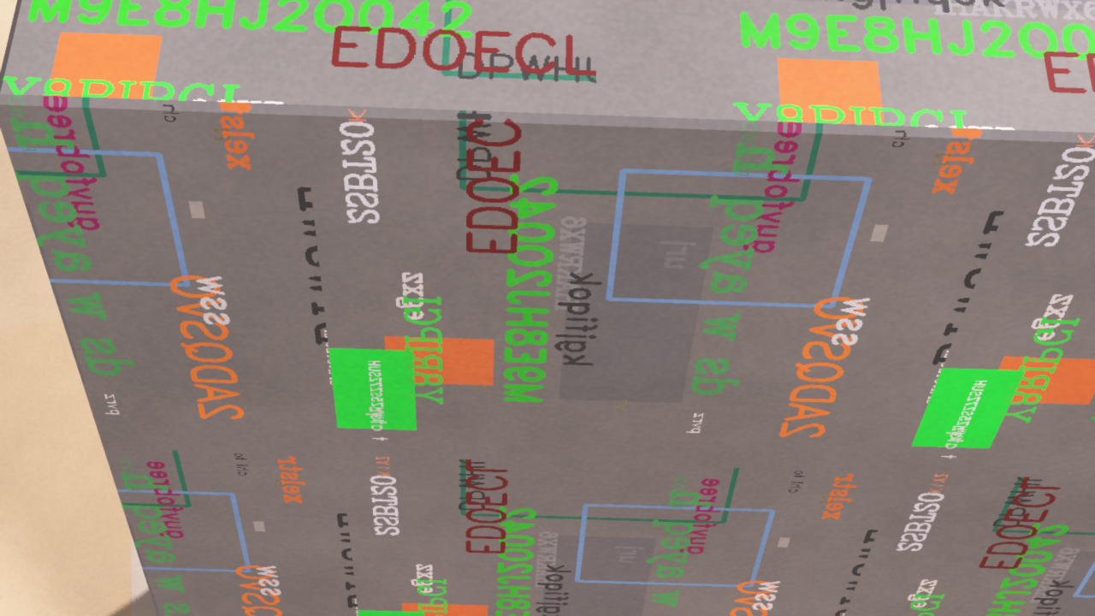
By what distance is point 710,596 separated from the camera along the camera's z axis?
0.969ft

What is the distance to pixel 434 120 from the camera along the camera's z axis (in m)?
0.200

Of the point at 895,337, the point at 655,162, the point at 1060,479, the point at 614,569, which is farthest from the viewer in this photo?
the point at 614,569

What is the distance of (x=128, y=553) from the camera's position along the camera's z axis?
409 mm

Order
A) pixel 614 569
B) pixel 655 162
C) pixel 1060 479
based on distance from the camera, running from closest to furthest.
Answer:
pixel 655 162 < pixel 1060 479 < pixel 614 569

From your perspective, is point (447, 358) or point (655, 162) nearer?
point (655, 162)

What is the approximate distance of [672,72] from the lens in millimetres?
203

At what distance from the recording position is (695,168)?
206 millimetres

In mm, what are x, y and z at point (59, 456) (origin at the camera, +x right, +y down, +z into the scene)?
(-110, 33, 422)

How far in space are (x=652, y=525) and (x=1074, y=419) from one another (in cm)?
6.3

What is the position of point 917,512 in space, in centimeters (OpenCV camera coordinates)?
(5.3, 3.0, 27.1)

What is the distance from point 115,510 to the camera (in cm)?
41.5

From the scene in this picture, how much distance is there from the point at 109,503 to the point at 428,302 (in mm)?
209

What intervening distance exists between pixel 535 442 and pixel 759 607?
62mm

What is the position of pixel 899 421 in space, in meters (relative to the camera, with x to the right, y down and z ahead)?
(0.047, 0.015, 0.250)

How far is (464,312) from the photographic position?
9.05 inches

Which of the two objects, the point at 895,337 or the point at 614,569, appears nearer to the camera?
the point at 895,337

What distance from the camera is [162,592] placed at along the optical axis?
29.7 centimetres

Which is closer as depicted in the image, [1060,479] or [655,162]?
[655,162]

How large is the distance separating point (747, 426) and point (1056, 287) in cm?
4.8

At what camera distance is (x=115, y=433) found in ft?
0.839

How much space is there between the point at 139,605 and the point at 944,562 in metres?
0.190

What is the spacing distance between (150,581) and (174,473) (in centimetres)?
3.6
